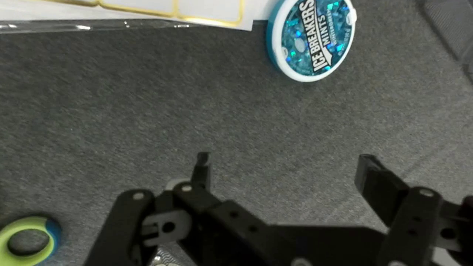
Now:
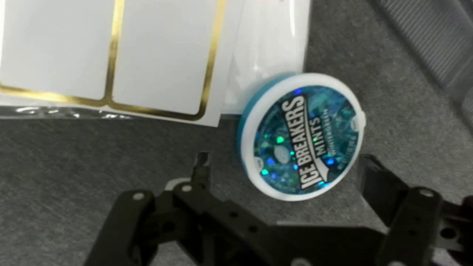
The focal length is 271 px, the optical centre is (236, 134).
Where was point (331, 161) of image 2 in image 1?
[333, 49]
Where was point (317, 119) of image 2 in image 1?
[323, 17]
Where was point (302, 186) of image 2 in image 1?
[314, 69]
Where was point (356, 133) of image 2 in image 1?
[350, 26]
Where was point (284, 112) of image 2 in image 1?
[301, 11]
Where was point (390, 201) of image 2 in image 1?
on the gripper
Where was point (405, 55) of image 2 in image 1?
out of view
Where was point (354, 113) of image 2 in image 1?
[348, 10]
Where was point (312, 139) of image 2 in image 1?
[320, 33]
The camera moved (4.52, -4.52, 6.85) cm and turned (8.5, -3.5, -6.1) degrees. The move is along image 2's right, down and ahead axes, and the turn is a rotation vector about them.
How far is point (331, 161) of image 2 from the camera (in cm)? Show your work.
Same point in image 1: (333, 49)
Lens distortion: small
Corrected for the turn = (333, 49) rotated by (-8.5, 3.5, 6.1) degrees = (355, 101)
Disparity in y = 101 - 161 = -60 px
Pixels from centre = 101 - 134 = -33 px
Depth = (focal length * move down - pixels from centre * move ahead) / disparity = (271 * (-4.52) - (-33) * 6.85) / (-60) = (-1224.92 - (-226.05)) / (-60) = -998.87 / (-60) = 16.6 cm
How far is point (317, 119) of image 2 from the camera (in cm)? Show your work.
Same point in image 1: (323, 17)
Lens distortion: small
Corrected for the turn = (323, 17) rotated by (-8.5, 3.5, 6.1) degrees = (347, 70)
Disparity in y = 70 - 119 = -49 px
Pixels from centre = 70 - 134 = -64 px
Depth = (focal length * move down - pixels from centre * move ahead) / disparity = (271 * (-4.52) - (-64) * 6.85) / (-49) = (-1224.92 - (-438.4)) / (-49) = -786.52 / (-49) = 16.1 cm
